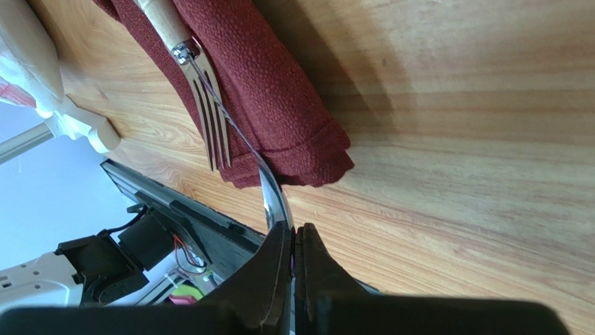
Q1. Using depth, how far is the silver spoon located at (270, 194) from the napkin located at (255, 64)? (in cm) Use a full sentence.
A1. The direct distance between the silver spoon located at (270, 194) and the napkin located at (255, 64) works out to 5.0 centimeters.

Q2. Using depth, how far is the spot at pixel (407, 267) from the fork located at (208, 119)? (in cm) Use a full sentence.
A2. A straight line from the spot at pixel (407, 267) to the fork located at (208, 119) would be 10.4 centimeters long.

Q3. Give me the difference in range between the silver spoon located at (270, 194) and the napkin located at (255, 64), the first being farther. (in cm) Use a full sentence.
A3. The depth of the silver spoon located at (270, 194) exceeds that of the napkin located at (255, 64) by 3.1 centimeters.

